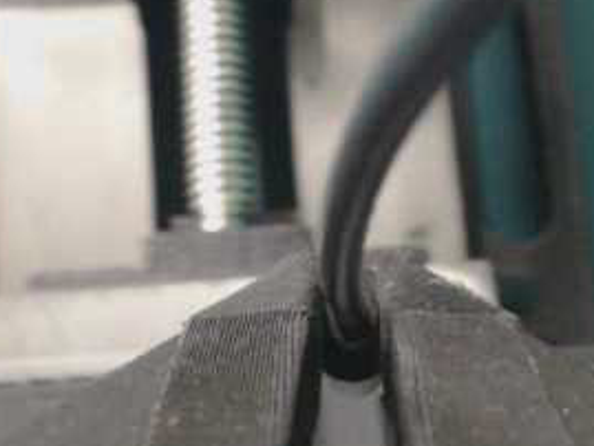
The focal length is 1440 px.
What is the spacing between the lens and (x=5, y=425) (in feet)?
0.86

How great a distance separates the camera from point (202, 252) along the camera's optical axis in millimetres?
279

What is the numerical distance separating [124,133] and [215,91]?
0.03 m

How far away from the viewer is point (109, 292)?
271 millimetres

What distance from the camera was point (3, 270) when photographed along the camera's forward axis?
29.7 centimetres

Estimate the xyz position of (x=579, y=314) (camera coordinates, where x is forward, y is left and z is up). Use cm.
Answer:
(31.6, -6.3, -2.0)

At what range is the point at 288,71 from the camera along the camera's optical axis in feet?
1.04

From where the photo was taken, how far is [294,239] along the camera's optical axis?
280 mm

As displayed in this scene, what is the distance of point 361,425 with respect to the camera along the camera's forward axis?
26.3cm

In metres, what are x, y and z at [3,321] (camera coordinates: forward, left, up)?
(0.269, 0.055, -0.018)

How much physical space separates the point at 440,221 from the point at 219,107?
0.171ft

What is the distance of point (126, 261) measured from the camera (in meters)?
0.30

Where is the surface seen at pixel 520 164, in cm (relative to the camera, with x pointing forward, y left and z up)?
(33.8, -5.3, 1.4)

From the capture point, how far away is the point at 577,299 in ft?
1.04

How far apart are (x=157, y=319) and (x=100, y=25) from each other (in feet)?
0.25
